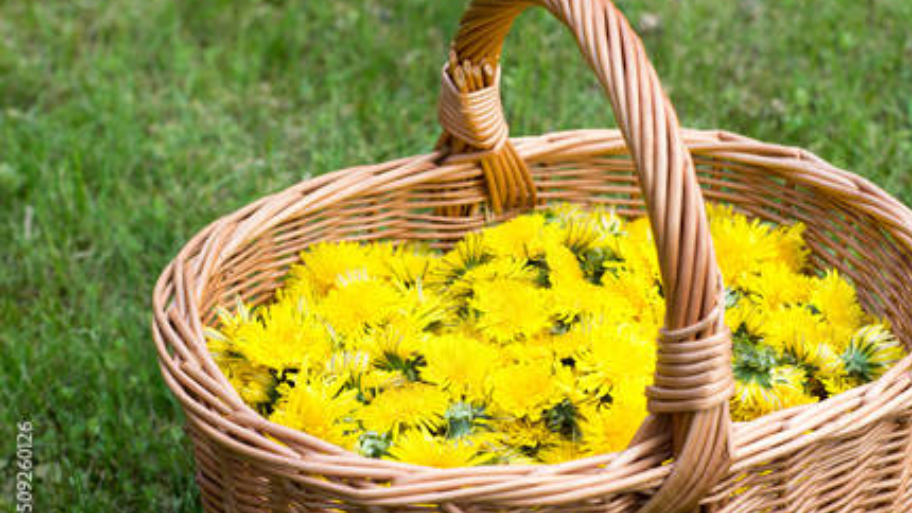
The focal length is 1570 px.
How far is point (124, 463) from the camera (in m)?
0.88
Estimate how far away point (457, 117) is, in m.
0.82
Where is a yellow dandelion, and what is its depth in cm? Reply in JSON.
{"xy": [435, 450], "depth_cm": 65.1}
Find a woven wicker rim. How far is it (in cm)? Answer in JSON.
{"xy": [675, 246], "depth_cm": 60.6}
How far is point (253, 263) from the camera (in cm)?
82.5
